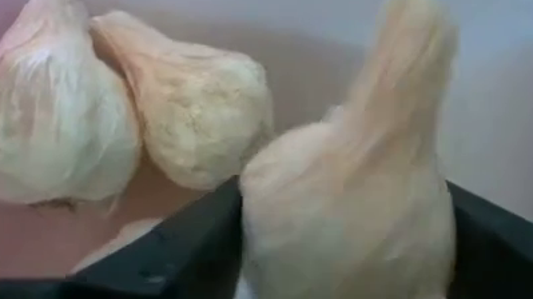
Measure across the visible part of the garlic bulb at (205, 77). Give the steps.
Physical span ≈ 3.3 cm
Opposite edges: (137, 110), (249, 57)
Span in the image = sqrt((249 - 137)^2 + (110 - 57)^2) = 124 px
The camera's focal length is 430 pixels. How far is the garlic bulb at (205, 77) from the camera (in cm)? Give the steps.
Depth = focal length * physical span / span in the image = 430 * 3.3 / 124 = 11.4 cm
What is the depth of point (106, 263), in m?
0.063
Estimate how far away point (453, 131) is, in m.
0.185
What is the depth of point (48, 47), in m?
0.100
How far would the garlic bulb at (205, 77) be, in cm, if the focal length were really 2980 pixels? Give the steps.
Depth = focal length * physical span / span in the image = 2980 * 3.3 / 124 = 79.3 cm
